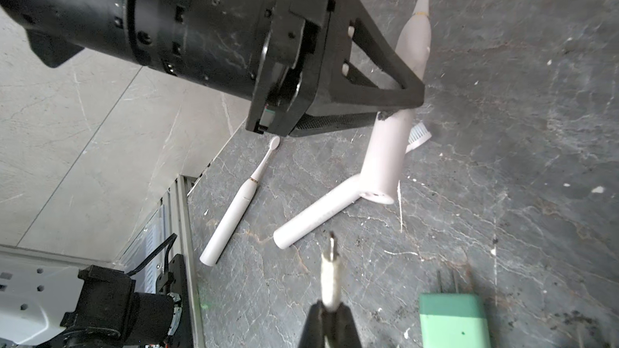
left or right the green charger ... Right.
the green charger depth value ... 7.1 inches.
